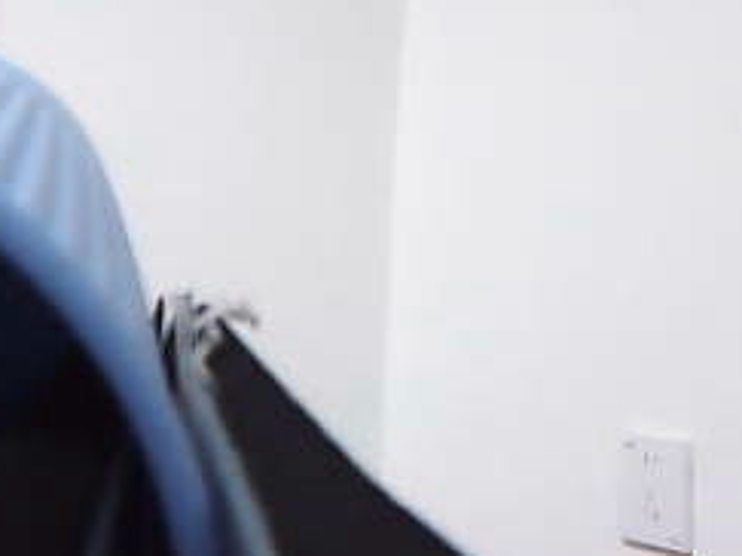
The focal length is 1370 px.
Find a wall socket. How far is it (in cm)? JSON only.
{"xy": [658, 493], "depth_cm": 117.9}
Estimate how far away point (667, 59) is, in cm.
124.5
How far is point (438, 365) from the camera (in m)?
1.507
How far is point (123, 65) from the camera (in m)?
1.555
